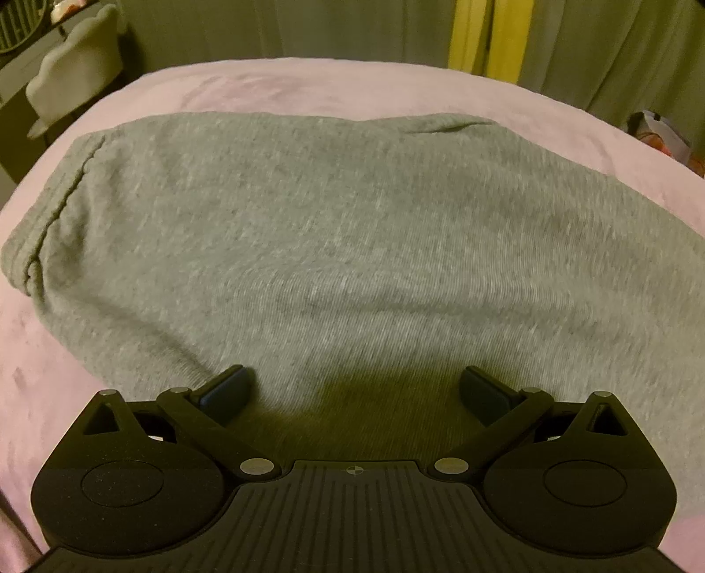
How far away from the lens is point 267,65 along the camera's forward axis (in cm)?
34.4

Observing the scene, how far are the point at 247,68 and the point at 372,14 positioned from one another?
69.8cm

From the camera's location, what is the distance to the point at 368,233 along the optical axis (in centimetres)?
16.6

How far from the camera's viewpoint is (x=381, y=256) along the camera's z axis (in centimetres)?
16.0

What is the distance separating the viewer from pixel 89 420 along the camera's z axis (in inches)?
2.59

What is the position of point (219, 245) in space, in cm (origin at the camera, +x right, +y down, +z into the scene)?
(-7.3, -2.7, 17.2)

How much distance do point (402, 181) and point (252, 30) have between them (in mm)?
1172

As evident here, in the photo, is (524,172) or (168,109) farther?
(168,109)

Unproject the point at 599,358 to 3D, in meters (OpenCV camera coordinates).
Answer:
(0.128, 0.033, 0.135)

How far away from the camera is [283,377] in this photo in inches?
5.75

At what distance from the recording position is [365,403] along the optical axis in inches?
5.50

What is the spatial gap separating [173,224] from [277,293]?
0.283 feet

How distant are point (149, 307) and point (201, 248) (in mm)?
46

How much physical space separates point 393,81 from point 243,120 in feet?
0.629

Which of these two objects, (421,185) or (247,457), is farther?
(421,185)

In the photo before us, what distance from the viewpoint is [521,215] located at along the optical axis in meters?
0.158

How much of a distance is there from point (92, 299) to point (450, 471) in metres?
0.215

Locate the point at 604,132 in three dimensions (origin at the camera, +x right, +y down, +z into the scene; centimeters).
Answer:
(29.1, -18.6, 26.7)

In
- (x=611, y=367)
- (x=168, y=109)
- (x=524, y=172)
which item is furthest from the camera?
(x=168, y=109)

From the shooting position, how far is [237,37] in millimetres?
892

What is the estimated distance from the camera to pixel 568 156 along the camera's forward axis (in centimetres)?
22.0

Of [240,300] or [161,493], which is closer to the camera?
[161,493]

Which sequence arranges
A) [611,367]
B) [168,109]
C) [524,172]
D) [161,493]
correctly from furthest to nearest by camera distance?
[168,109], [524,172], [611,367], [161,493]
